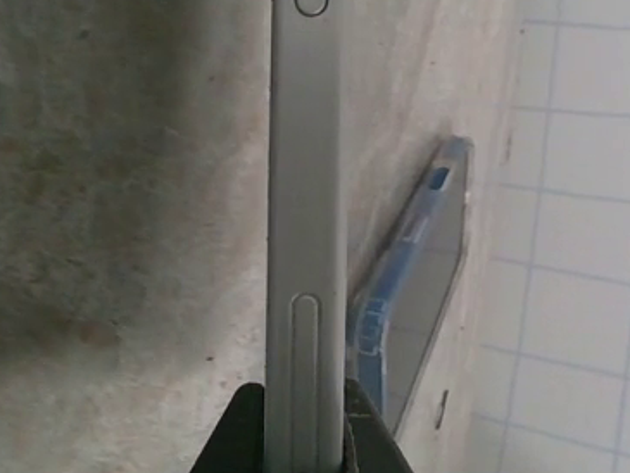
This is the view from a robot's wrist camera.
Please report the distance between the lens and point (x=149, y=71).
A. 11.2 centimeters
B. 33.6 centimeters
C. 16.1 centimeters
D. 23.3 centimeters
A
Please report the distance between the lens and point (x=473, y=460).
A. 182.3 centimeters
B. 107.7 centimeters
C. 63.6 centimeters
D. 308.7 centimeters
C
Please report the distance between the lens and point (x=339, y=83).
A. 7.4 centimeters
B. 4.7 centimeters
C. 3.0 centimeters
A
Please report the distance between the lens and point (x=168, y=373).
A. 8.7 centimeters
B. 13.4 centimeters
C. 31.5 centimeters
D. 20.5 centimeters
B
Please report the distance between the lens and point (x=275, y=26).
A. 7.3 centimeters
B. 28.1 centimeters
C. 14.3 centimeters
A
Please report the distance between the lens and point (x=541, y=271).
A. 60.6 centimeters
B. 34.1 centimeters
A
